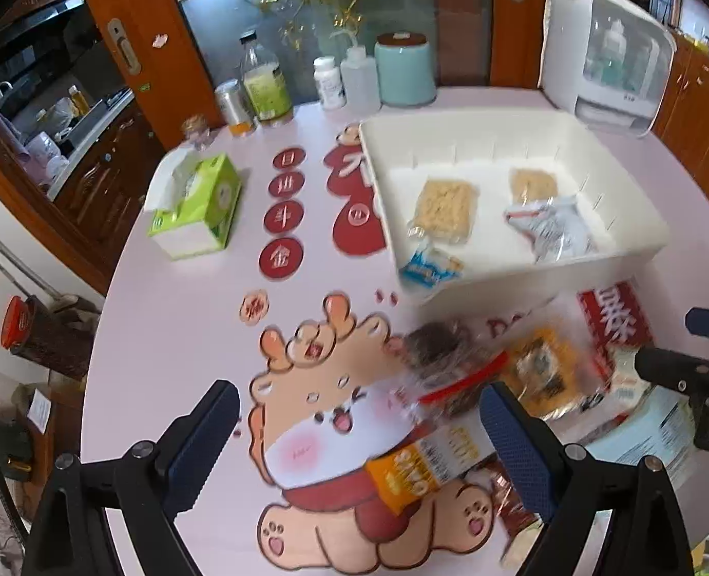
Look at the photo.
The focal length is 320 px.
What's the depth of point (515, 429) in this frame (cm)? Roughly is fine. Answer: Around 8 cm.
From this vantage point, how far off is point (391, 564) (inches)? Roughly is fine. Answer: That's 7 in.
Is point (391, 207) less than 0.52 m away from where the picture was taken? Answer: Yep
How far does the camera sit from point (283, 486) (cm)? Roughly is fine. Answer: The camera is 23 cm from point (283, 486).
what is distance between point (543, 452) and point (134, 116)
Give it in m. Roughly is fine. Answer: About 1.94 m.
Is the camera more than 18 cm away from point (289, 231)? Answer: Yep
